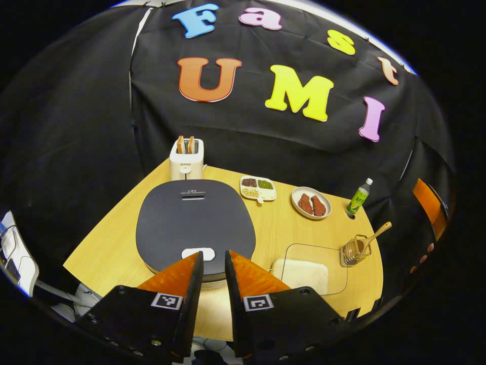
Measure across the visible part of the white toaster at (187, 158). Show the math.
True size: about 11.0 cm
Opposite edges: (169, 160), (203, 158)
Apparent size = sqrt((203 - 169)^2 + (160 - 158)^2) = 34 px
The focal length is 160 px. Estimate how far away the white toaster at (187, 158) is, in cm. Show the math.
Depth = focal length * true size / apparent size = 160 * 11.0 / 34 = 51.8 cm
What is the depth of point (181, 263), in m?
0.114
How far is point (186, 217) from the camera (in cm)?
27.8
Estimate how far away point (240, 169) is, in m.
0.868
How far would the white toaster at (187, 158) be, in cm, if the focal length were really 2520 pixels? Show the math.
Depth = focal length * true size / apparent size = 2520 * 11.0 / 34 = 815.3 cm
